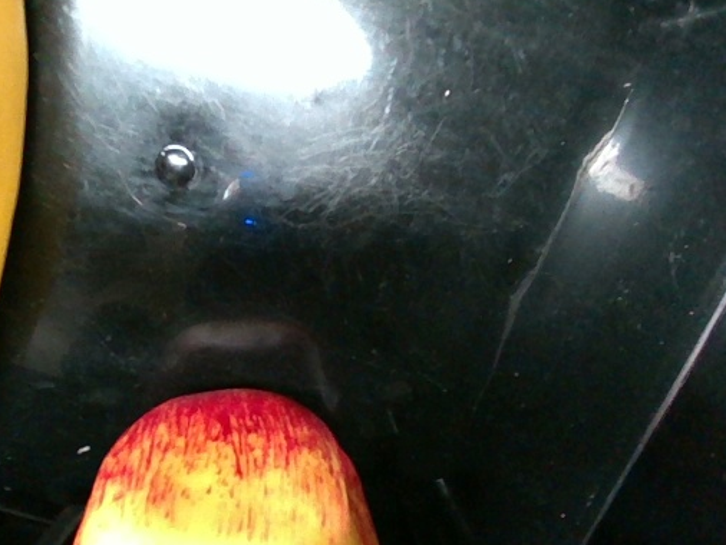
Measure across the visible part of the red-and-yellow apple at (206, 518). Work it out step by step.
Physical span ≈ 5.9 cm
Opposite edges: (82, 518), (370, 518)
Span in pixels = 370 − 82 = 288 px
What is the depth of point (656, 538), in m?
0.153
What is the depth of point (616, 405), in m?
0.159
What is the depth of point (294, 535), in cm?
10.3
